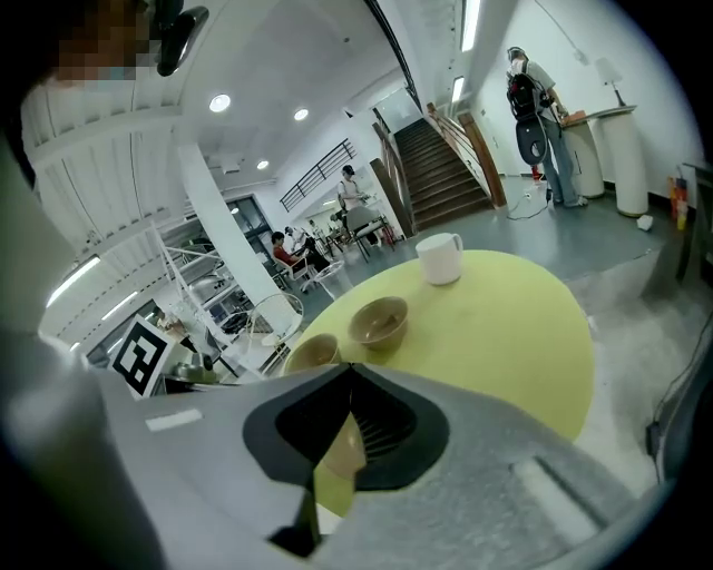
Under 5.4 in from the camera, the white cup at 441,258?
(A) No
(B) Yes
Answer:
A
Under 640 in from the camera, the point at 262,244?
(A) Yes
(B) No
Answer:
A
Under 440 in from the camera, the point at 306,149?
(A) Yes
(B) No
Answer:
A
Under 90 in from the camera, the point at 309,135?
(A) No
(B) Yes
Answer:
A
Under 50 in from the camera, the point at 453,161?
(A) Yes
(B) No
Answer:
B
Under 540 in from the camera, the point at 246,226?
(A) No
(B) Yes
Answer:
B
